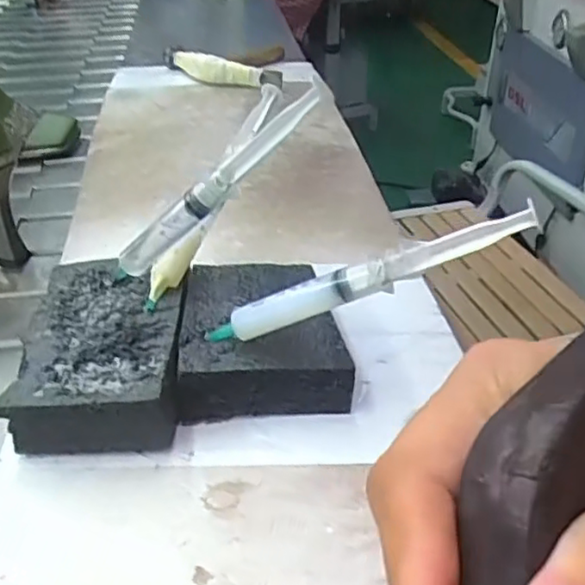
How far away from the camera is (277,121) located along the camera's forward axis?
0.32m

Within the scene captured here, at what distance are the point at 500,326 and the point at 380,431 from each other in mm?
575

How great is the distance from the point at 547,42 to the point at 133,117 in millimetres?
1246

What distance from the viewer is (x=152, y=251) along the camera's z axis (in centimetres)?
36.1

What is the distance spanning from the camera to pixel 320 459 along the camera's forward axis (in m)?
0.32

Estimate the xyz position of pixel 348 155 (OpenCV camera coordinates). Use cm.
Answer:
(5.1, -12.6, 60.4)

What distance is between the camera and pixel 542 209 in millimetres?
1636

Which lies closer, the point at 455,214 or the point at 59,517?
the point at 59,517

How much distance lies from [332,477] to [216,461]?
5.6 centimetres

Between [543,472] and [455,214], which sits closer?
[543,472]

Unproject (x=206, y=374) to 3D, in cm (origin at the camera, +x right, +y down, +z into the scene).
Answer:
(-4.2, 4.0, 32.2)

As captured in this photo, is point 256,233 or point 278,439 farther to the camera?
point 256,233

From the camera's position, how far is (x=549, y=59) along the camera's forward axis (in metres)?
1.57

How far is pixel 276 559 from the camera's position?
275mm

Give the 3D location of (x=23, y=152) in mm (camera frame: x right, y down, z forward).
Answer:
(-299, -156, 727)

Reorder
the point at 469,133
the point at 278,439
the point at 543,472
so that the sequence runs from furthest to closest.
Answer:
the point at 469,133 > the point at 278,439 > the point at 543,472

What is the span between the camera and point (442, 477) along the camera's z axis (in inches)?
5.82

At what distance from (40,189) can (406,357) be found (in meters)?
0.47

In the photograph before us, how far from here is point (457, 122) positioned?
247.3cm

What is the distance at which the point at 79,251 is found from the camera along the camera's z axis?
0.47 meters

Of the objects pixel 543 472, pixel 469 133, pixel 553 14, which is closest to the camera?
pixel 543 472

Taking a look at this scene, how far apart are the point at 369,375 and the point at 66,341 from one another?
0.537 ft

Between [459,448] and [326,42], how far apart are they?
2.60 m
